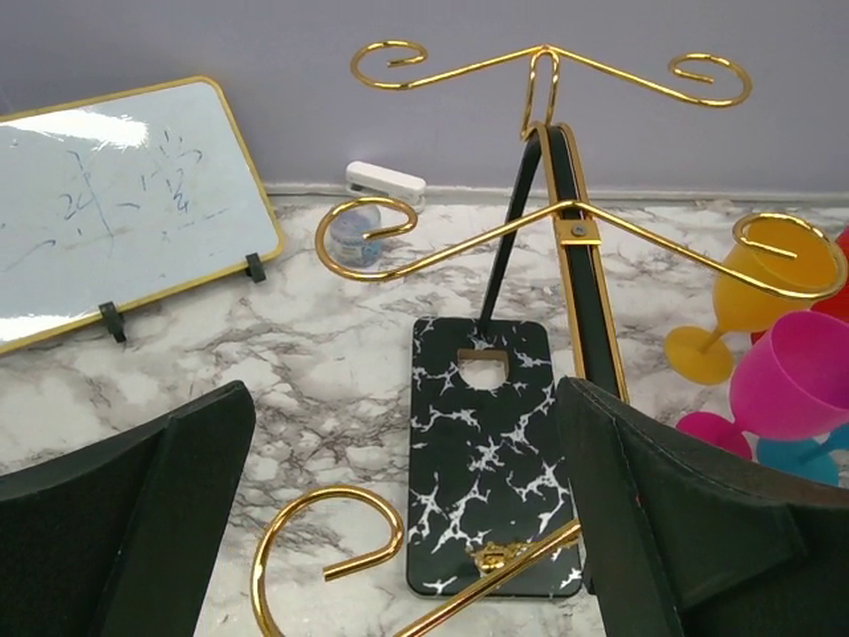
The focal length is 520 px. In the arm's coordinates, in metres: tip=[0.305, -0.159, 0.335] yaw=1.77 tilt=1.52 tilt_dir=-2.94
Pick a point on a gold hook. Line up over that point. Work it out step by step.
Gold hook: at (544, 49)
Going straight down, the gripper lands at: (388, 595)
Error right in the picture: about 0.087 m
Error up in the picture: about 0.272 m
Picture right, in the arm's axes = (cos(yaw), sin(yaw)) = (cos(1.77), sin(1.77)) = (-0.198, 0.980)
Picture up, in the arm's axes = (-sin(yaw), cos(yaw)) = (-0.980, -0.198)
Move = error right * picture right + error up * picture up = 0.087 * (-0.198, 0.980) + 0.272 * (-0.980, -0.198) = (-0.284, 0.031) m
Goal = tip + move = (0.305, -0.159) + (-0.284, 0.031) = (0.021, -0.128) m
Length of the move = sqrt((-0.284)^2 + 0.031^2) = 0.286 m
Lined up before moving (within 0.02 m)? 0.286 >= 0.02, so no
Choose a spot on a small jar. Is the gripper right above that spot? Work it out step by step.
Small jar: at (358, 252)
Going straight down, the gripper lands at: (388, 595)
Error right in the picture: about -0.048 m
Error up in the picture: about 0.339 m
Picture right, in the arm's axes = (cos(yaw), sin(yaw)) = (cos(1.77), sin(1.77)) = (-0.198, 0.980)
Picture up, in the arm's axes = (-sin(yaw), cos(yaw)) = (-0.980, -0.198)
Move = error right * picture right + error up * picture up = -0.048 * (-0.198, 0.980) + 0.339 * (-0.980, -0.198) = (-0.323, -0.114) m
Goal = tip + move = (0.305, -0.159) + (-0.323, -0.114) = (-0.018, -0.273) m
Length of the move = sqrt((-0.323)^2 + (-0.114)^2) = 0.343 m
Lined up (within 0.02 m)? 0.343 >= 0.02, so no
